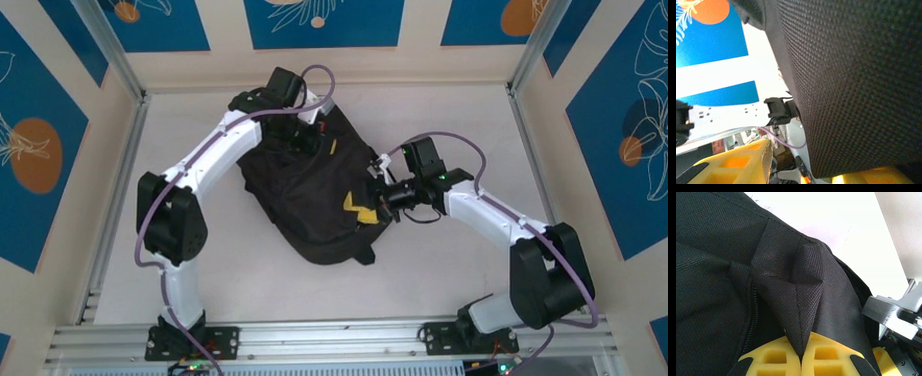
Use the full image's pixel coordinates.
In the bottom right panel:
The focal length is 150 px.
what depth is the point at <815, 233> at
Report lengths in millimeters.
~345mm
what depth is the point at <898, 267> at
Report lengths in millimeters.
~560mm
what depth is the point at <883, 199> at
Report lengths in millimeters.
~537mm
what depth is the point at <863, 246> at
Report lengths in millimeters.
~442mm
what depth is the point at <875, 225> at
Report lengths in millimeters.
~487mm
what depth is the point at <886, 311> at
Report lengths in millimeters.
~141mm
